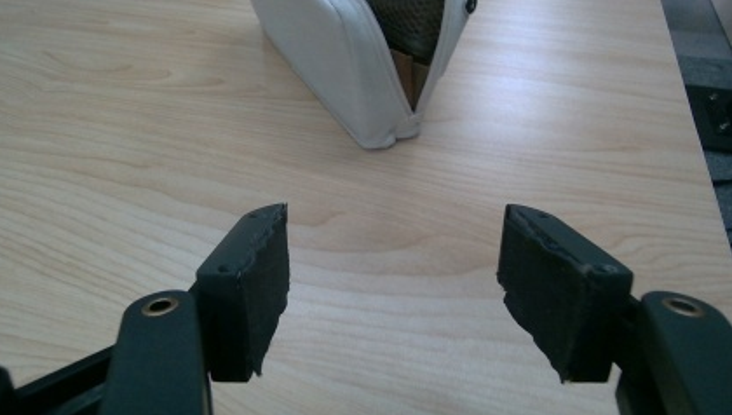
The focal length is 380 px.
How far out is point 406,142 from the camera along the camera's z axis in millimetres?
246

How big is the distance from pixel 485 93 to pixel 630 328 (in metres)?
0.233

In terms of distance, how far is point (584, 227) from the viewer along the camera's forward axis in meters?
0.203

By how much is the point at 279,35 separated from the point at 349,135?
0.102 meters

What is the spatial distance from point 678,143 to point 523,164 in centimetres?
9.9

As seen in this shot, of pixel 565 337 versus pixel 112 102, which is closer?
pixel 565 337

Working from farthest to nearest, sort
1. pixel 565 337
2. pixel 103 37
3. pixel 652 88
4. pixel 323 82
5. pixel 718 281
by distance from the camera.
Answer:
pixel 103 37, pixel 652 88, pixel 323 82, pixel 718 281, pixel 565 337

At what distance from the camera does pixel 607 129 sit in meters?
0.244

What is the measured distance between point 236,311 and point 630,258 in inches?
7.82

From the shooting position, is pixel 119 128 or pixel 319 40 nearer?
pixel 319 40

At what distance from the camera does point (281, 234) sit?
9.3cm

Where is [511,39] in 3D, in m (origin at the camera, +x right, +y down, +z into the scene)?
(0.120, -0.139, 0.311)

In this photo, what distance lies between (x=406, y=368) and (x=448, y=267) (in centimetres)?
5.4

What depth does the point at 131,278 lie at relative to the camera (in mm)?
198

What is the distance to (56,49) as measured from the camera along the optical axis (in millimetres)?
341

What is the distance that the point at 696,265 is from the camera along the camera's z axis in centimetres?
18.6

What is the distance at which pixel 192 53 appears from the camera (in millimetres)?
325

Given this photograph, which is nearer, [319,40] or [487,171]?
[319,40]

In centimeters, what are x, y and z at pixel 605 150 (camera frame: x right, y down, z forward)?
(14.8, -3.5, 23.4)

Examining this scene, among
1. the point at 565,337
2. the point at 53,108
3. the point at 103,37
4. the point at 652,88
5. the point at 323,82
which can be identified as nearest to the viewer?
the point at 565,337

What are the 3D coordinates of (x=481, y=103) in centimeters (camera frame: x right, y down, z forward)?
(8.1, -7.3, 26.6)

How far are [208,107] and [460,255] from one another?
21.0 cm

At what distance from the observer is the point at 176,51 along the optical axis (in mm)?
329
